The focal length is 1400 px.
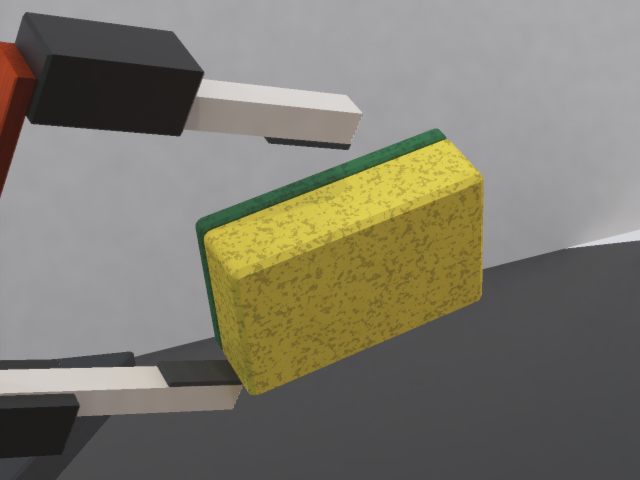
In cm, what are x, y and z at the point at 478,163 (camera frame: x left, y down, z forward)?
(-49.3, -23.8, 435.4)

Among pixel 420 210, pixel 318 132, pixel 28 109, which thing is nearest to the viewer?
pixel 28 109

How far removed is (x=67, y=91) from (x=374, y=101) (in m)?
3.869

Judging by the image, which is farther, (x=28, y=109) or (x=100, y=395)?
(x=100, y=395)

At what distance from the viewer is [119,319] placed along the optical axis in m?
4.064

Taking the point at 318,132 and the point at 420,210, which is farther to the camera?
the point at 420,210

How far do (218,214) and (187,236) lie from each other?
143.93 inches

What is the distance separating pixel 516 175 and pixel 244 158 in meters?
0.892

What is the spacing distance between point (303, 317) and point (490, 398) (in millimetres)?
2881

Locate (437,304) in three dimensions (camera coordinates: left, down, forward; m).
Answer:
(-0.041, 0.022, 0.485)

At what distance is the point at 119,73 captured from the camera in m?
0.369

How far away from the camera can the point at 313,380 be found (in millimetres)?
3624

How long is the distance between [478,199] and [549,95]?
158.07 inches

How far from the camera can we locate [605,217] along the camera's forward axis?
4532 millimetres

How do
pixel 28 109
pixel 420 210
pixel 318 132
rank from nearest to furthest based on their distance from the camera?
pixel 28 109, pixel 318 132, pixel 420 210

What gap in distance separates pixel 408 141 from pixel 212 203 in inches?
143.46

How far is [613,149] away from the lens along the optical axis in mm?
4501

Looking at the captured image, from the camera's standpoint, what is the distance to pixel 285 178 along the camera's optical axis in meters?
4.158

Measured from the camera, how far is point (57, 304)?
13.115 feet

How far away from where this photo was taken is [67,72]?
0.362 meters

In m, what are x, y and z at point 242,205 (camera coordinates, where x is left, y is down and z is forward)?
(0.025, -0.011, 0.453)

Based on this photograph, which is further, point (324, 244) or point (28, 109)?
point (324, 244)

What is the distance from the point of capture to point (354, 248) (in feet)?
1.468
